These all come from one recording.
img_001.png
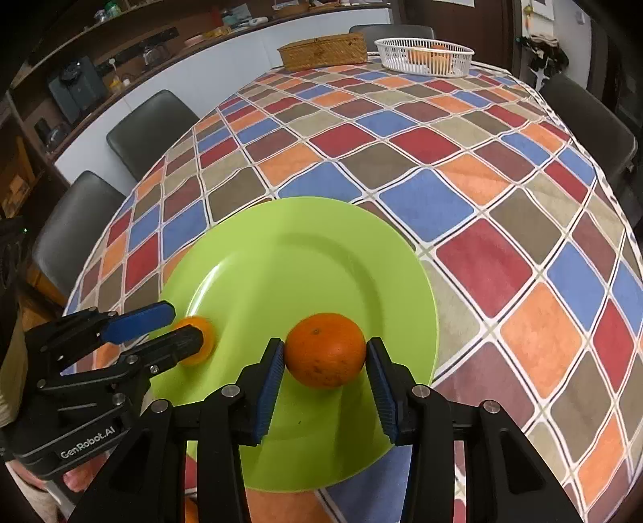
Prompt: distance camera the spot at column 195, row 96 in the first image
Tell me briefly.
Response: About 86 cm from the camera.

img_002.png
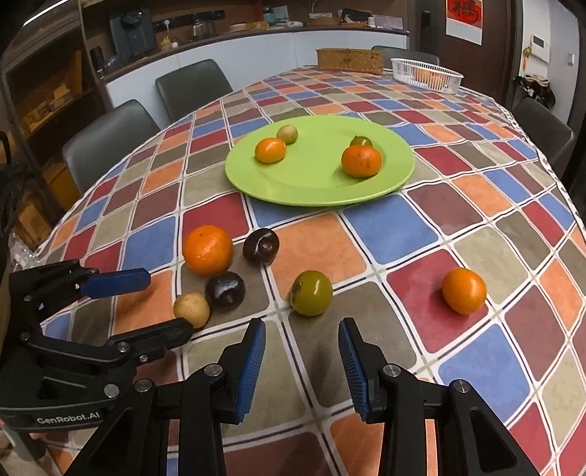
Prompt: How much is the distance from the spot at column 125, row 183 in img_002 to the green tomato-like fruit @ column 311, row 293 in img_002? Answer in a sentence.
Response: I get 39 cm.

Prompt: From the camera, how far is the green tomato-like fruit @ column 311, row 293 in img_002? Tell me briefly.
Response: Around 14 cm.

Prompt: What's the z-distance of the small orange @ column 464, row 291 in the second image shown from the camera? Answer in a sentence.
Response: That's 13 cm.

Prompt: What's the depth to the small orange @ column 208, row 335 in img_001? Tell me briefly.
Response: Close to 16 cm.

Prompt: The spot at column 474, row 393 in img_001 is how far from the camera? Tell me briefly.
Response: 12 cm from the camera.

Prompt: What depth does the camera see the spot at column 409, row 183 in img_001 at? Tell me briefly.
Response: Roughly 22 cm.

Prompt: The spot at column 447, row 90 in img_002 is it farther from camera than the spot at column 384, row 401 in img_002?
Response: yes

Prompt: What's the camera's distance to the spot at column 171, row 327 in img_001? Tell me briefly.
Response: Roughly 17 cm from the viewpoint.

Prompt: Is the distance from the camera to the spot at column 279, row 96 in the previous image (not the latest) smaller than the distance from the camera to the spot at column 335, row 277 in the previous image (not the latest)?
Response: no

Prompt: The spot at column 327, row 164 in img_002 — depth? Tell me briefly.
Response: Around 27 cm.

